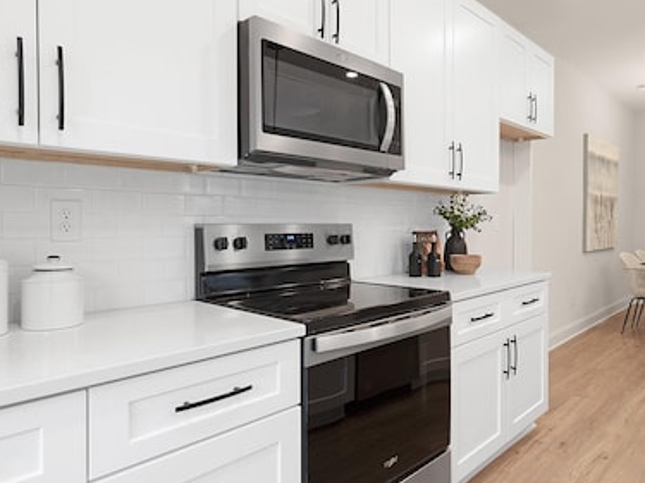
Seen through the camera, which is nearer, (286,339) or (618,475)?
(286,339)

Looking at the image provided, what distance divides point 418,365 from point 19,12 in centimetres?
151

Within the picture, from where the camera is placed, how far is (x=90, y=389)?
106cm

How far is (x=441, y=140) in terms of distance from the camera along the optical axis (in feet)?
7.82

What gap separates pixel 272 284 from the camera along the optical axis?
2.03 meters

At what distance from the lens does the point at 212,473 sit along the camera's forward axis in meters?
1.26

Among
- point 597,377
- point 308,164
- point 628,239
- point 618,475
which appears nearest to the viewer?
point 308,164

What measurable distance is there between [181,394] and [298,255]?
101 cm

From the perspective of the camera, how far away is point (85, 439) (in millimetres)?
1059

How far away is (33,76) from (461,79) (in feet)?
6.20

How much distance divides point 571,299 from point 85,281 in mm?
4581

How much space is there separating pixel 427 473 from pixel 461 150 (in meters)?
1.48

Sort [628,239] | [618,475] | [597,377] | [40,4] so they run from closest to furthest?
[40,4]
[618,475]
[597,377]
[628,239]

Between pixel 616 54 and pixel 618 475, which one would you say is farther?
pixel 616 54

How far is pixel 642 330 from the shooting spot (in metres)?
5.04

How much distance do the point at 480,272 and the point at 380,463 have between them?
1442mm

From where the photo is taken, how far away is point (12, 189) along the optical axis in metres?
1.52

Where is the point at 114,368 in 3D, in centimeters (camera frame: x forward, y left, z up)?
(108, 41, -25)

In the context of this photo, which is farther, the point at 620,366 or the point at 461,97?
the point at 620,366

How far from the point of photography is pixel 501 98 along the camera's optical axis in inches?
109

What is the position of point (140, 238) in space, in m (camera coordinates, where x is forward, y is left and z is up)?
(1.75, 0.59, 0.01)

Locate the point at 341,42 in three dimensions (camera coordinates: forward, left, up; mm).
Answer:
(1906, -78, 746)

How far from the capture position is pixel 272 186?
2110 mm
